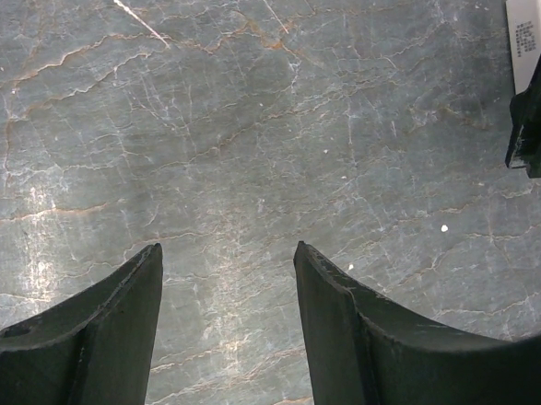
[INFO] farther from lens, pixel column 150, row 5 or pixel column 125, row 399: pixel column 150, row 5
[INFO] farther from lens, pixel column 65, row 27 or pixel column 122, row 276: pixel column 65, row 27
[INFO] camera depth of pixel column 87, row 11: 244 mm
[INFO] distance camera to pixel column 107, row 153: 255 mm
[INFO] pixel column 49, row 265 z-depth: 247 mm
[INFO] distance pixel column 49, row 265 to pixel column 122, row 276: 176 mm
